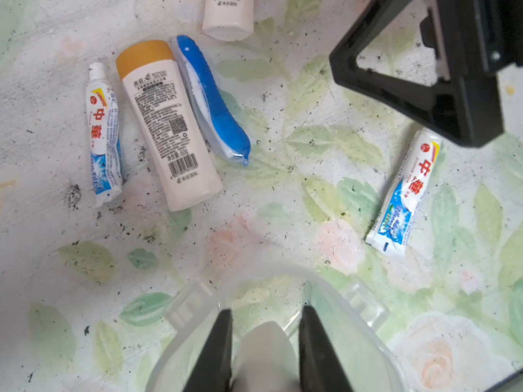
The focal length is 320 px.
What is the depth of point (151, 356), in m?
0.218
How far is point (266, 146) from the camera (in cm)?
24.8
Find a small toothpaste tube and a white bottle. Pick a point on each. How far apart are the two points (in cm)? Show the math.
Small toothpaste tube: pixel (102, 108), depth ≈ 23.7 cm
White bottle: pixel (146, 65), depth ≈ 23.2 cm
Offset in the image plane ≈ 4.5 cm
Depth offset = 23.7 - 23.2 = 0.5 cm
Straight-line distance = sqrt(offset in the image plane^2 + depth offset^2) = sqrt(4.5^2 + 0.5^2) = 4.5 cm
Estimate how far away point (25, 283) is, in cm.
22.4
